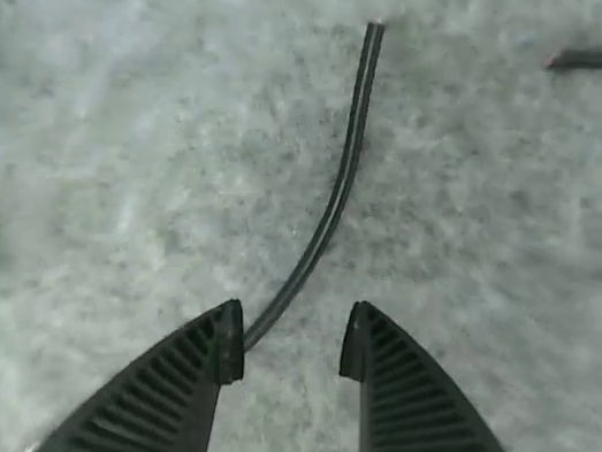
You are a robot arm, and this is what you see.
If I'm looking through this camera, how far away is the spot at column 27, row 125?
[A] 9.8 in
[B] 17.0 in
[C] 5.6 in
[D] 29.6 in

C

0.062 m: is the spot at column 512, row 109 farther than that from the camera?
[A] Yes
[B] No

A

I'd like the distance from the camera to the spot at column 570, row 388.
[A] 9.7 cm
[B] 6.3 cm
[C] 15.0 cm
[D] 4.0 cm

C

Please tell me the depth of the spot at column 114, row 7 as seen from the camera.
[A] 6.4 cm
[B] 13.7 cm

B

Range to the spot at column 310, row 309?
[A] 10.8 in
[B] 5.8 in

B

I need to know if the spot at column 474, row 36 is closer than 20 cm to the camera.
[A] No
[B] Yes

B

